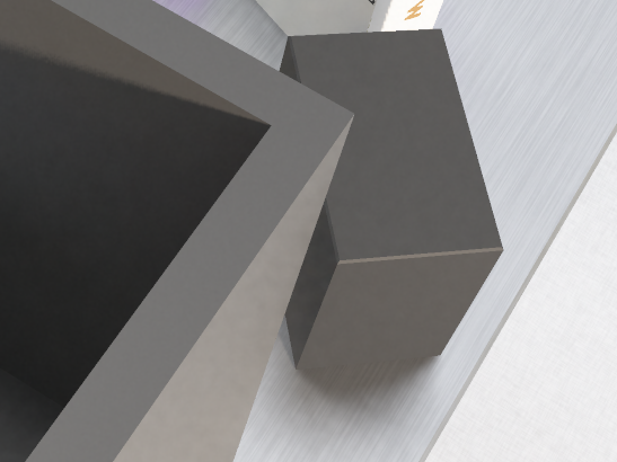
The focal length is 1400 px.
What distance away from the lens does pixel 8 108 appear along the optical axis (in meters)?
0.342

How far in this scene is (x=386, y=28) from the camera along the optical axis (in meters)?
0.542

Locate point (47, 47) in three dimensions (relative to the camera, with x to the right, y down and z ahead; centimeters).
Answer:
(-5.8, -4.1, 31.2)

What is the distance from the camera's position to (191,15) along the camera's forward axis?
0.579 m

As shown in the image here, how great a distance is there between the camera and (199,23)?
22.73 inches

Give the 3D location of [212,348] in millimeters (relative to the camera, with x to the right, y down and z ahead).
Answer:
(-20, 24, 288)

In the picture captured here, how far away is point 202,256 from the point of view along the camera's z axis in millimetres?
272

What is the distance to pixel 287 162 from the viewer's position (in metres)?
0.286

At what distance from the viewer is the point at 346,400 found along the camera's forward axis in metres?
0.504

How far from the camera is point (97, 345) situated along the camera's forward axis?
425 millimetres

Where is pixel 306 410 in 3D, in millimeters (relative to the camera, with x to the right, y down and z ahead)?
(-1, 64, 500)

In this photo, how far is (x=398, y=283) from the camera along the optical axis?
457 mm
